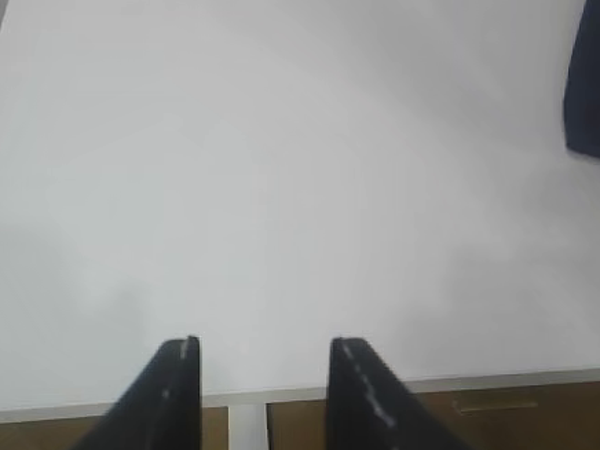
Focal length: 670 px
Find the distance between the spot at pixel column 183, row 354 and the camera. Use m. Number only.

0.108

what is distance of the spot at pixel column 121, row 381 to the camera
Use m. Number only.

0.278

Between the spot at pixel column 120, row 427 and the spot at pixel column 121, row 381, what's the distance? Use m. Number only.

0.203

